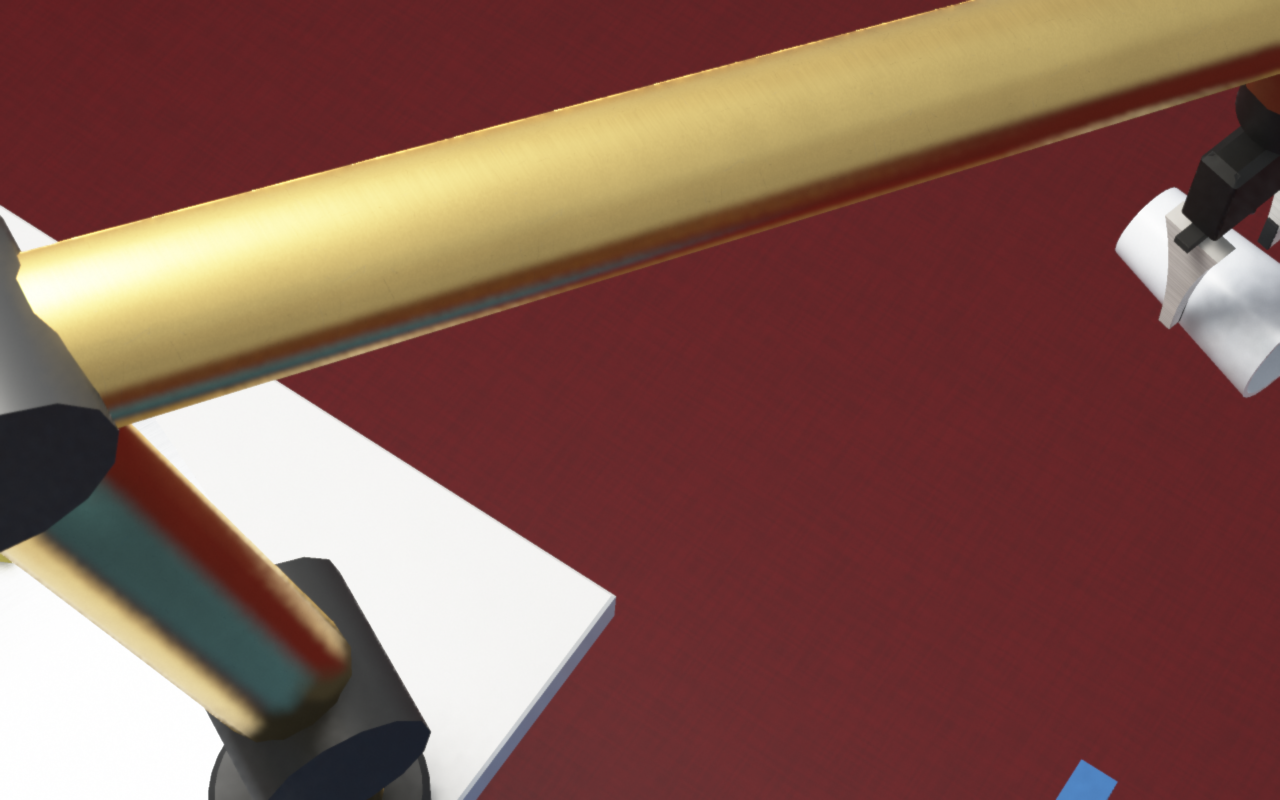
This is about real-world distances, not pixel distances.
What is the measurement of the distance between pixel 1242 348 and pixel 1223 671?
986mm

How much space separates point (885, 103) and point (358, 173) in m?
0.219

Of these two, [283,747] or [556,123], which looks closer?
[556,123]

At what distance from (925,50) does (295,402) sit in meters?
0.563

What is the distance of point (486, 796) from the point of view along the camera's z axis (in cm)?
227.7

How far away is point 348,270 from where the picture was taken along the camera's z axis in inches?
36.72

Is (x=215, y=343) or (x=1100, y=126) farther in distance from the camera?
(x=1100, y=126)

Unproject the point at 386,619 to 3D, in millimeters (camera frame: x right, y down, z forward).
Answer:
(-136, 118, 1461)

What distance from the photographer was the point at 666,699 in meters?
2.326

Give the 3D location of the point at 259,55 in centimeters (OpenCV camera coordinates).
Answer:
(-36.7, -33.2, 262.7)

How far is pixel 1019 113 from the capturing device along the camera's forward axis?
108.9cm

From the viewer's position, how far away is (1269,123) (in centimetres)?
129.2

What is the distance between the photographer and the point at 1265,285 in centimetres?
143.1

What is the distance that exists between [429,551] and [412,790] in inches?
6.09

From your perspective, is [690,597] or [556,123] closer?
[556,123]

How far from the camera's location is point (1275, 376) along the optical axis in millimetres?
1477

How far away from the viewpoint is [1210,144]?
262.6cm
